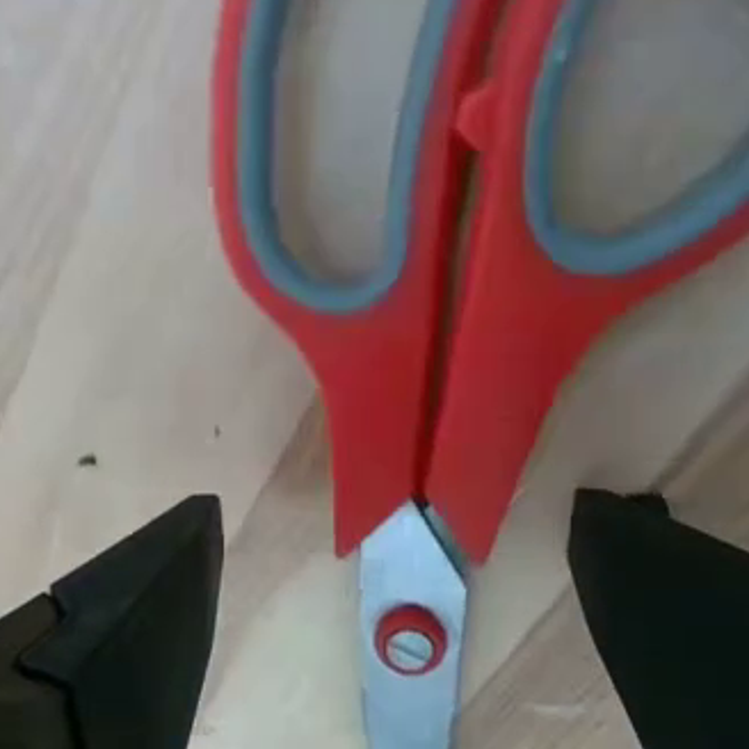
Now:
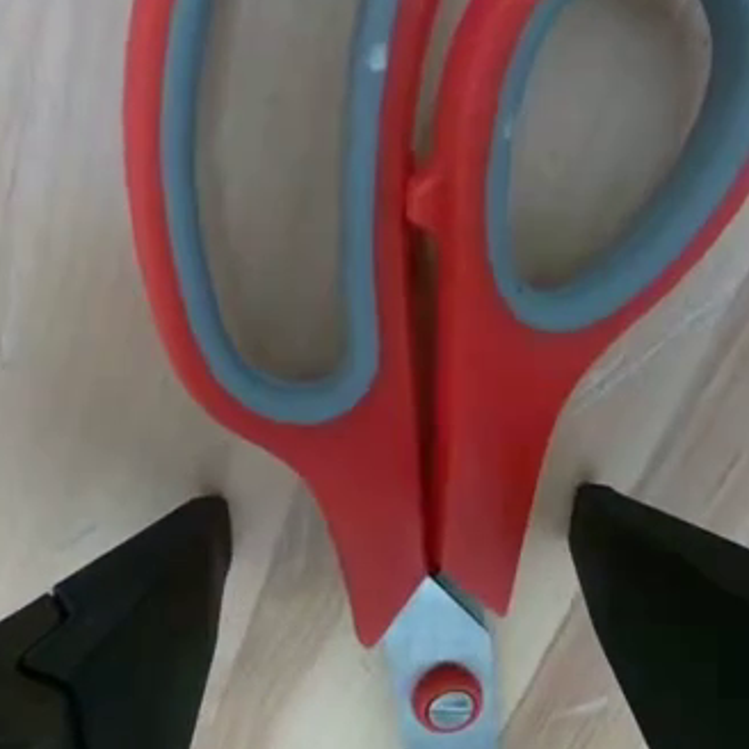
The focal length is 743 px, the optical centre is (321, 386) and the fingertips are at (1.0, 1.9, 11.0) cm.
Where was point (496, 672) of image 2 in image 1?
[467, 627]
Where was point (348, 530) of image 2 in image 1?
[345, 433]
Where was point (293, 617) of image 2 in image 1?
[288, 519]
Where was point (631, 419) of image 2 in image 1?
[660, 410]
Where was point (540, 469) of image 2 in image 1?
[544, 419]
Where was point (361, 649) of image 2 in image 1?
[337, 560]
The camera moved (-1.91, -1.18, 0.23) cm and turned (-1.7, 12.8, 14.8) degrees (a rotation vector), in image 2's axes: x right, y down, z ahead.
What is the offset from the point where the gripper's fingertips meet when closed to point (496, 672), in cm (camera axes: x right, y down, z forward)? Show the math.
In image 1: (467, 627)
Lens distortion: small
Without the rotation = (467, 627) rotated by (1.7, -12.8, -14.8) degrees = (352, 574)
Parallax in x = 352 − 496 = -144 px
Pixels from centre = 352 − 321 = 31 px
Depth = (focal length × move right − pixels from centre × move ahead) ÷ parallax = (743 × (-1.91) − 31 × 0.23) ÷ (-144) = (-1419.13 − 7.13) ÷ (-144) = -1426.26 ÷ (-144) = 9.9 cm
Right of the camera = (x − centre x) × depth ÷ focal length = (496 − 321) × 9.9 ÷ 743 = 2.3 cm
Down from the camera = (y − centre y) × depth ÷ focal length = (672 − 386) × 9.9 ÷ 743 = 3.8 cm
Offset = (right, down, depth) − fingertips = (2.3, 3.8, 9.9) − (1.0, 1.9, 11.0) = (1.3, 1.9, -1.1) cm
Between the fingers? maybe
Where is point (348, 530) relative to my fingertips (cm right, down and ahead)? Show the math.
In image 1: (345, 433)
Lens distortion: small
Without the rotation = (345, 433) rotated by (1.7, -12.8, -14.8) degrees = (188, 425)
Parallax in x = 188 − 348 = -160 px
Pixels from centre = 188 − 321 = -133 px
Depth = (focal length × move right − pixels from centre × move ahead) ÷ parallax = (743 × (-1.91) − (-133) × 0.23) ÷ (-160) = (-1419.13 − (-30.59)) ÷ (-160) = -1388.54 ÷ (-160) = 8.7 cm
Right of the camera = (x − centre x) × depth ÷ focal length = (348 − 321) × 8.7 ÷ 743 = 0.3 cm
Down from the camera = (y − centre y) × depth ÷ focal length = (530 − 386) × 8.7 ÷ 743 = 1.7 cm
Offset = (right, down, depth) − fingertips = (0.3, 1.7, 8.7) − (1.0, 1.9, 11.0) = (-0.7, -0.2, -2.3) cm
Between the fingers? yes
